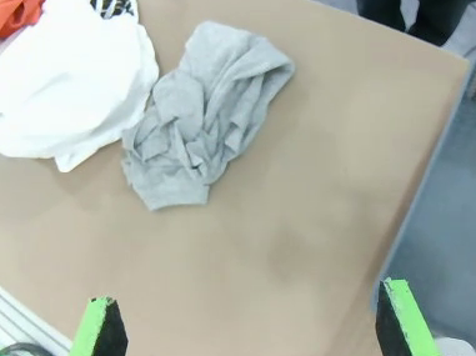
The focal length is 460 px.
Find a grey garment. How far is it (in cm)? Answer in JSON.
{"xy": [208, 109], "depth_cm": 55.7}
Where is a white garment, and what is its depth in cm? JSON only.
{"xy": [58, 90], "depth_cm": 51.6}
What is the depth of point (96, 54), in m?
0.533
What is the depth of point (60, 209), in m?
0.635
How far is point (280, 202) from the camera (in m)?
0.579
